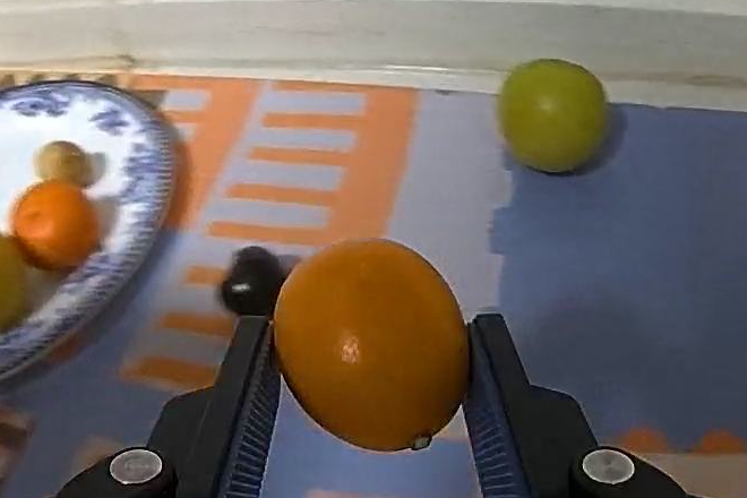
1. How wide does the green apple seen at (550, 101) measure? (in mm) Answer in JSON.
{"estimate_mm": 47}
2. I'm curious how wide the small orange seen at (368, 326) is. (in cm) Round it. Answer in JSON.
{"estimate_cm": 3}
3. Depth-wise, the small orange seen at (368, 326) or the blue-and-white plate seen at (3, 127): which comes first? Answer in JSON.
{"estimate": "small orange"}
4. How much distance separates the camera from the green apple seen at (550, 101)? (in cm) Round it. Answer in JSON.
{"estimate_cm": 28}
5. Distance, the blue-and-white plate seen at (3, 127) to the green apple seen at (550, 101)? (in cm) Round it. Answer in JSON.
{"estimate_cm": 31}
